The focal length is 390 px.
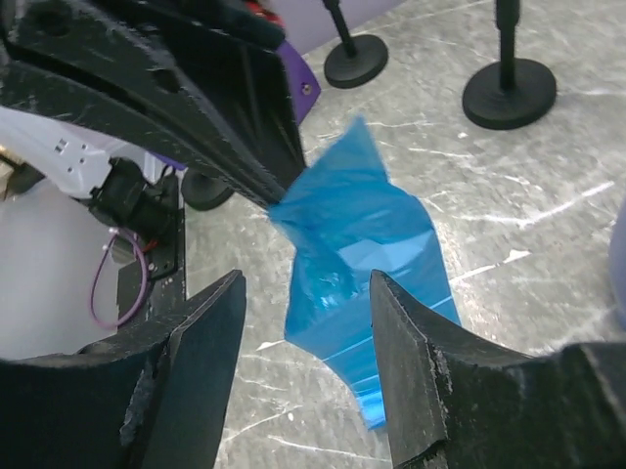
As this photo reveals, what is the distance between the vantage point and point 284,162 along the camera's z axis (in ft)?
0.540

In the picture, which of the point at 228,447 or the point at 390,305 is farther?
the point at 228,447

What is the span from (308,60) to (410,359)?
2.314 ft

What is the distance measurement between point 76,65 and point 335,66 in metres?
0.568

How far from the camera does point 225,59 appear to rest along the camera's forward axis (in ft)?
0.521

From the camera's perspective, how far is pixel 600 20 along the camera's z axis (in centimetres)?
49.4

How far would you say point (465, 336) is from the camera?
86 mm

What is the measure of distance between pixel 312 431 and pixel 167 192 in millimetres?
453

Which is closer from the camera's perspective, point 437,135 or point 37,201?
point 437,135

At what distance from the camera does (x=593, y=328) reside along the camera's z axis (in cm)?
34.5

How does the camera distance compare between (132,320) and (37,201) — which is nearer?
(132,320)

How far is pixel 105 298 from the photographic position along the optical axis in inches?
23.95

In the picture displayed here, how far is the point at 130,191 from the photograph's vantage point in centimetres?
53.8

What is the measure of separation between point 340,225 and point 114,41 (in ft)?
0.333

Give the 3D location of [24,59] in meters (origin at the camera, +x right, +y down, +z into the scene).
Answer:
(-0.090, -0.053, 0.116)

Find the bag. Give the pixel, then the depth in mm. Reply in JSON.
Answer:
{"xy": [367, 234], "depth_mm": 164}

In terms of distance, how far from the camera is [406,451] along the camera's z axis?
0.084 m

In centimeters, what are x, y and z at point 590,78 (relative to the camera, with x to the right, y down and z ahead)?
(32.8, -18.7, 46.1)
